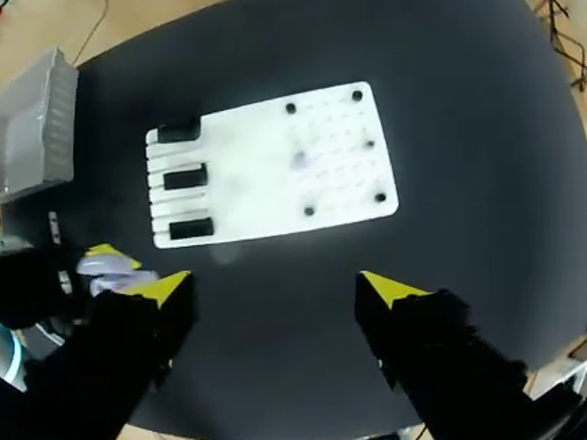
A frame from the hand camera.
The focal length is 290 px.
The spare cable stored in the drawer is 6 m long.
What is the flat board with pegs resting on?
The board is resting on a dark tabletop.
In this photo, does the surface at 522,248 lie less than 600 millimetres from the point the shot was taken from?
yes
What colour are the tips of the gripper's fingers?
Yellow
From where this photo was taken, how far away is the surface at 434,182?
In camera coordinates, the surface at 434,182 has a depth of 306 millimetres.
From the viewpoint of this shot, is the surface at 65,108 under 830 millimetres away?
yes
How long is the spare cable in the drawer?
6 m
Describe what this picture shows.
A robot gripper's two fingers reach over a dark table holding a white board with black pegs and blocks, with a pale plastic bin at the left edge.
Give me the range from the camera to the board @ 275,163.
In camera coordinates, the board @ 275,163 has a depth of 321 millimetres.
